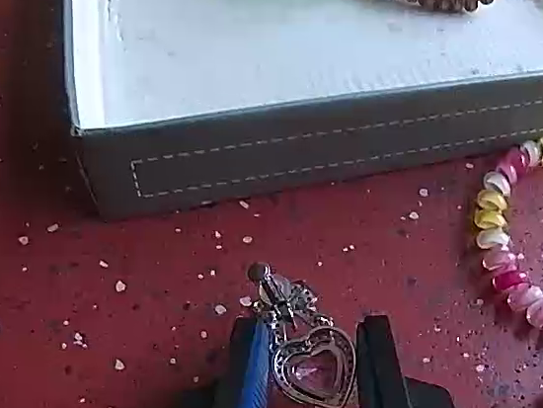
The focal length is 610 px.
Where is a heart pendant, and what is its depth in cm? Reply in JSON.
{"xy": [315, 369], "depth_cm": 13.2}
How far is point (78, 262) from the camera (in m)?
0.16
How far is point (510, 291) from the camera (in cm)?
15.5
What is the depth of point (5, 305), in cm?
14.6
